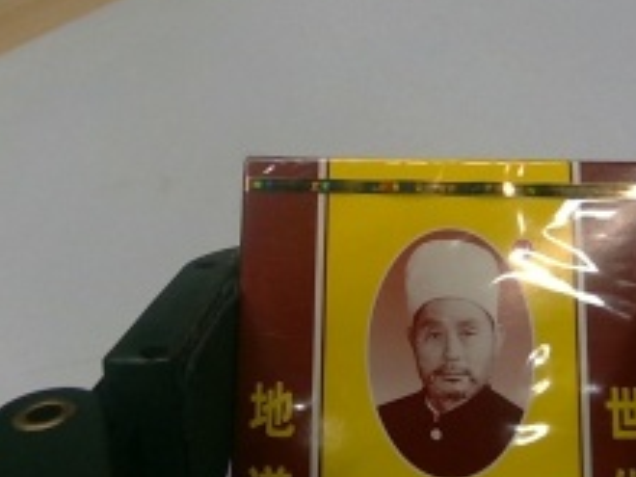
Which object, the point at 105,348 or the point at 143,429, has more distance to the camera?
Probably the point at 105,348.

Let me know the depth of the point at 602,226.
It's about 0.084m away.

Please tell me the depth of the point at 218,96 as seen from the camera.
It's about 0.277m away.

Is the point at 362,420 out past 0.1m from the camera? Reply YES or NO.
NO

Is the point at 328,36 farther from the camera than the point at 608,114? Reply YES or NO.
YES

